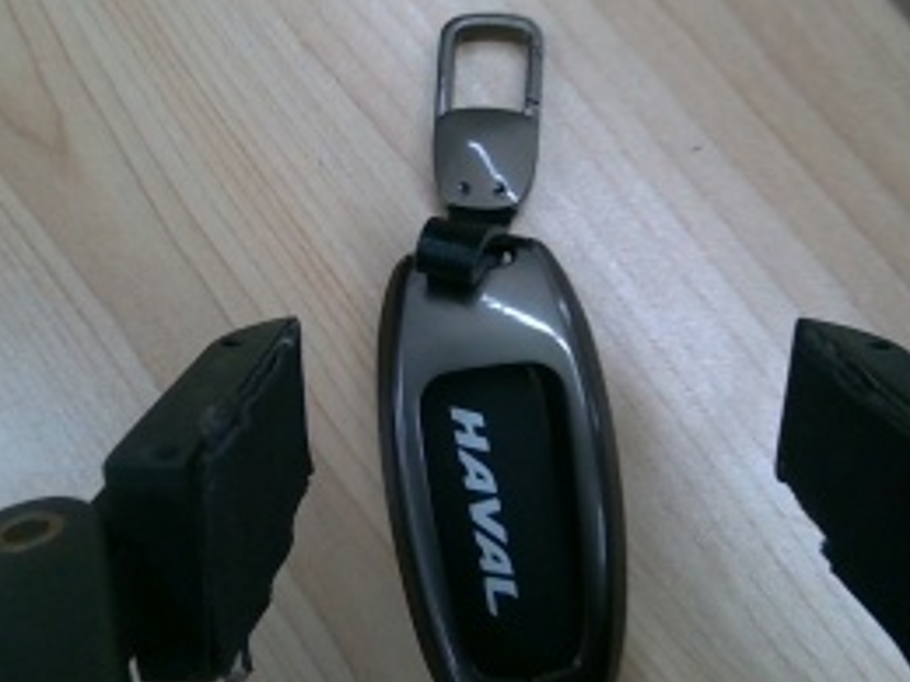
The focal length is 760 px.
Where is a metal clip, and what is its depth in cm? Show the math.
Position in the image: (488, 138)
Edge pixels: (435, 114), (536, 120)
Apparent size = sqrt((536 - 435)^2 + (120 - 114)^2) = 101 px
True size: about 2.0 cm
Depth = focal length * true size / apparent size = 760 * 2.0 / 101 = 15.0 cm
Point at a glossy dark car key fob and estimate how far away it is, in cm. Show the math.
Position in the image: (498, 431)
Edge pixels: (390, 491), (612, 462)
Apparent size = sqrt((612 - 390)^2 + (491 - 462)^2) = 224 px
True size: about 3.9 cm
Depth = focal length * true size / apparent size = 760 * 3.9 / 224 = 13.2 cm
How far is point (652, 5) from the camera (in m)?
0.159
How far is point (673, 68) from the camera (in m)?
0.157
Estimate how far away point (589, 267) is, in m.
0.152
